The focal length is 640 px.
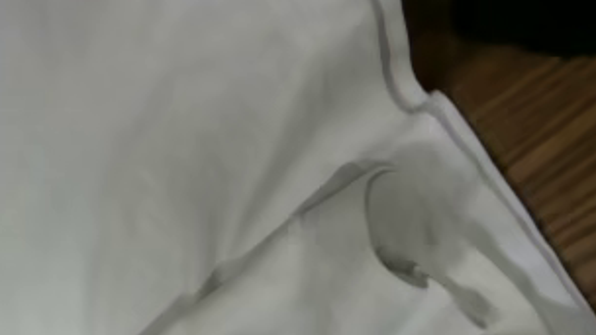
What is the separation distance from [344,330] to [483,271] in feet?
0.163

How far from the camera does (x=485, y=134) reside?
16.8cm

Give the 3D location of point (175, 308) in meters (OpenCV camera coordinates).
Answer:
(-0.045, 0.052, 0.229)

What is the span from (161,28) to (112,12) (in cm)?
1.8

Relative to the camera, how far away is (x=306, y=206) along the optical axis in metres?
0.194

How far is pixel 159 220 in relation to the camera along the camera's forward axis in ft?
0.714

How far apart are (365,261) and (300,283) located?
0.024 m

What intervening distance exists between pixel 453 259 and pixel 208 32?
96 mm

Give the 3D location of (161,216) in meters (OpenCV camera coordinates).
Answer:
(-0.047, 0.017, 0.217)

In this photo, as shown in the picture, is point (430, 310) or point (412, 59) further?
point (430, 310)

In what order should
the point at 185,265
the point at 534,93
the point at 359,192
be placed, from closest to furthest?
the point at 534,93, the point at 359,192, the point at 185,265

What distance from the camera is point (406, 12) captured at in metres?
0.165

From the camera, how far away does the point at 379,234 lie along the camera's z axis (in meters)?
0.188

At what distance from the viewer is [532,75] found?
0.521ft

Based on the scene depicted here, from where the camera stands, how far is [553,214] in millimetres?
169

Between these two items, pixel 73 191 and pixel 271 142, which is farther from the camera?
pixel 73 191

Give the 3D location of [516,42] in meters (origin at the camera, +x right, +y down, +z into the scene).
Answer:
(0.050, -0.029, 0.150)

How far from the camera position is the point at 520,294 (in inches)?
7.06

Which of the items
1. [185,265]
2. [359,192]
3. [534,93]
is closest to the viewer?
[534,93]

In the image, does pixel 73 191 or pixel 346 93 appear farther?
pixel 73 191

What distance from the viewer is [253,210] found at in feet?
0.661

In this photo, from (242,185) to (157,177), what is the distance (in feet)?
0.104

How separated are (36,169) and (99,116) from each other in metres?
0.041
